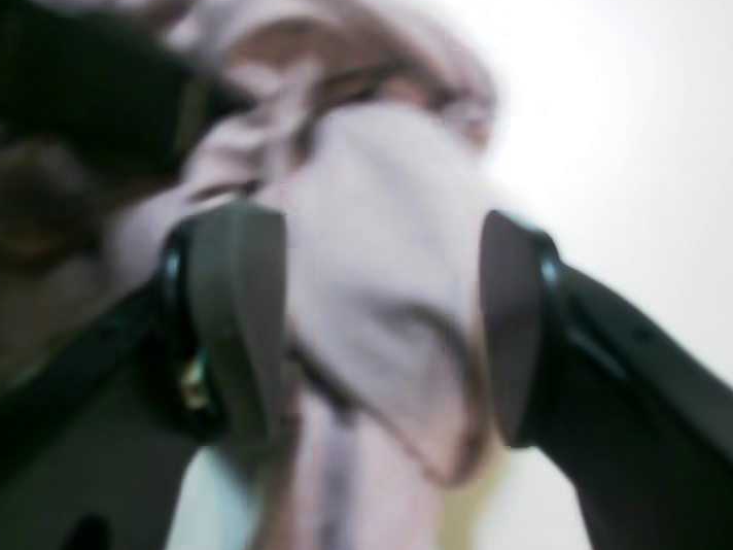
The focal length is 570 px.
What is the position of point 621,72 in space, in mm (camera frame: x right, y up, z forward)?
(85, 68, 188)

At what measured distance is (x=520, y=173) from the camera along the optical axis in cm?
18.7

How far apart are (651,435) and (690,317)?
0.420 feet

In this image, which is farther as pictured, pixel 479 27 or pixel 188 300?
pixel 479 27

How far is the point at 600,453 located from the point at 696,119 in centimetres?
15.1

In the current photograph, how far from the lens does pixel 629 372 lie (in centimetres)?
6.9

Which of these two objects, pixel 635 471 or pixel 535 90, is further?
pixel 535 90

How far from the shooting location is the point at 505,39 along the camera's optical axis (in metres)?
0.195

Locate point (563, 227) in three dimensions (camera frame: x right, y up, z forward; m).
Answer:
(0.064, 0.015, 0.182)

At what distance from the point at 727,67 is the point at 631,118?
0.036 m

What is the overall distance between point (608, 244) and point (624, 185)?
20 millimetres

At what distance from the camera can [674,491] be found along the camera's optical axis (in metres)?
0.061

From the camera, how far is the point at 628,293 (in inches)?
6.93

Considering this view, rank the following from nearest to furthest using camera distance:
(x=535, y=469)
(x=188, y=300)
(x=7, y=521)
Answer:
(x=7, y=521) → (x=188, y=300) → (x=535, y=469)

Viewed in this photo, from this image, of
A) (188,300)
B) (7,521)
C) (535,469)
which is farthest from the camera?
(535,469)

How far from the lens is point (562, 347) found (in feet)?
0.263

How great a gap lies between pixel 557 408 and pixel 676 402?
0.024 metres

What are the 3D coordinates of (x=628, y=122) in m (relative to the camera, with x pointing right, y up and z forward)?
(0.087, 0.050, 0.185)

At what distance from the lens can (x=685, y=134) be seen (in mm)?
182

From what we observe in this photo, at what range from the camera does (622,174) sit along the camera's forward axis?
0.183m

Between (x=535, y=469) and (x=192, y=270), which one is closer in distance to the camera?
(x=192, y=270)

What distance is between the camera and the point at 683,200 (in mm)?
179

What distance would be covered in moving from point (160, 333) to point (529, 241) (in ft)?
0.190
